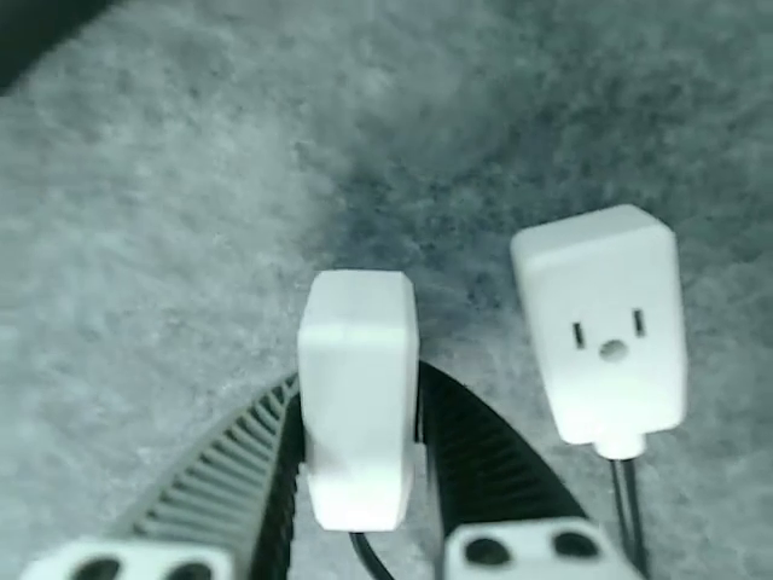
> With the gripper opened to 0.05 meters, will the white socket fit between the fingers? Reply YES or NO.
YES
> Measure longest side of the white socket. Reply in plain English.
I'd guess 0.057 meters.
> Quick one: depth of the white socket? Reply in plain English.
About 0.102 meters.
